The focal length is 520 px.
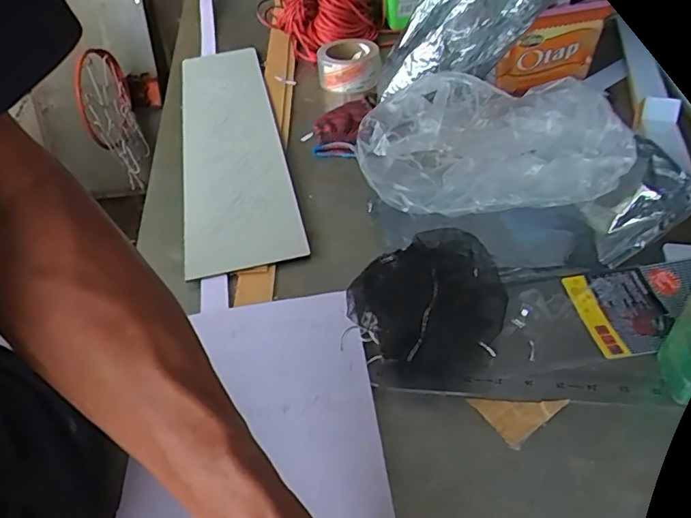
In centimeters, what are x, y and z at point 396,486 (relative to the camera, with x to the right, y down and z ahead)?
(3.8, 16.8, 38.6)

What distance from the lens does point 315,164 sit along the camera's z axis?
0.737m

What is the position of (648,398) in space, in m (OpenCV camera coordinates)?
(0.248, 0.114, 0.428)

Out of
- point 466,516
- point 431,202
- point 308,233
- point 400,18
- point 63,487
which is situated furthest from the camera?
point 400,18

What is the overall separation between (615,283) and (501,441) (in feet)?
0.687

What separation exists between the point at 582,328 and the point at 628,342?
0.039 m

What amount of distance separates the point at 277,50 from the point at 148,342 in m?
0.896

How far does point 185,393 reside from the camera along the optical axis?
0.250m

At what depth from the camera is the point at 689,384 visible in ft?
1.318

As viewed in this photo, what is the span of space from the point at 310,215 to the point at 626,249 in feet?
1.134

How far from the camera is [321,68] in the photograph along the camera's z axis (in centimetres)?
87.4

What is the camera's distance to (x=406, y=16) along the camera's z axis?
966mm

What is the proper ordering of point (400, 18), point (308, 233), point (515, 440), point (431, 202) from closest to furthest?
point (515, 440), point (431, 202), point (308, 233), point (400, 18)

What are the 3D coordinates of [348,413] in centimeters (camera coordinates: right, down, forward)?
(0.3, 12.5, 42.3)

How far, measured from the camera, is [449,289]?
1.520 ft

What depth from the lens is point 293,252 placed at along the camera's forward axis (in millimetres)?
569

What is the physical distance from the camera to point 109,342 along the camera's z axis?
0.246 metres

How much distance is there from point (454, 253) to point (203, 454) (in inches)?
12.74

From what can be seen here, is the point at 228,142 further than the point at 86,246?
Yes

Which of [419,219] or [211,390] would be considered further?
[419,219]

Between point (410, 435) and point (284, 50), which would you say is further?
point (284, 50)

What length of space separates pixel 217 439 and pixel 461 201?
14.97 inches

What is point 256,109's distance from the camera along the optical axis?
822mm
